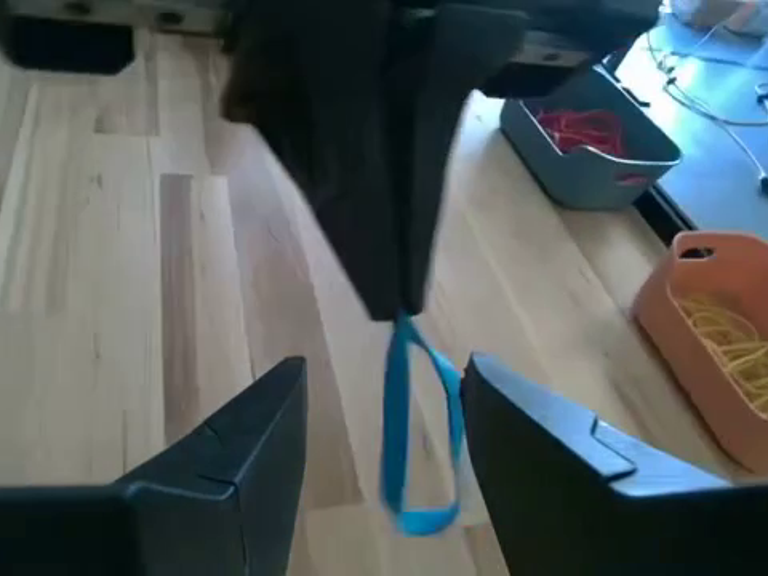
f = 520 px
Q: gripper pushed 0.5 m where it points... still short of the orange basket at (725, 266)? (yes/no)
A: No.
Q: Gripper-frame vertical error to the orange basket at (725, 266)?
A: Down by 0.060 m.
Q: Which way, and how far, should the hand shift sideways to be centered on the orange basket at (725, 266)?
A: Right by 0.266 m.
